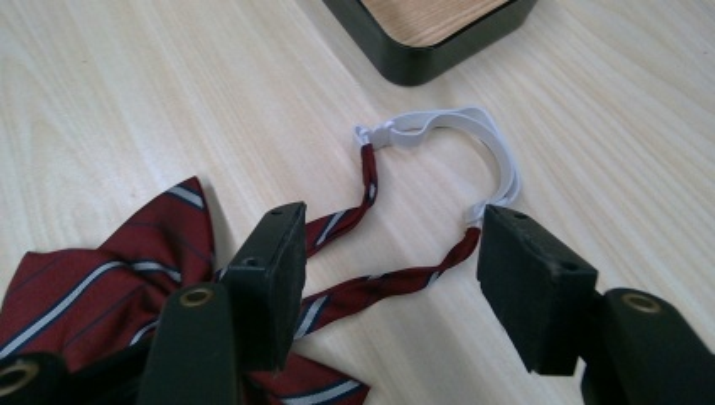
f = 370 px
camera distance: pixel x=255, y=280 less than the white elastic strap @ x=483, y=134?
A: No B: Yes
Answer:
B
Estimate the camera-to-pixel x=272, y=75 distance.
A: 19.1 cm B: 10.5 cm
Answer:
A
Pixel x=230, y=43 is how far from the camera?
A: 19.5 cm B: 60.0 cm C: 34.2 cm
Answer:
A
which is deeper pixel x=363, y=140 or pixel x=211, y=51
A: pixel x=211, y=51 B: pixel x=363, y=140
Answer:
A
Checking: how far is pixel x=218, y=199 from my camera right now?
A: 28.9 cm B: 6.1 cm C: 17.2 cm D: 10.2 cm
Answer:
C
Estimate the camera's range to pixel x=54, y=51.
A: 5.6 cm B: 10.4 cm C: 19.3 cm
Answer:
C
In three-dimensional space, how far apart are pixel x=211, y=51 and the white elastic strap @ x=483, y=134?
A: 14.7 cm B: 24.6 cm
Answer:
A
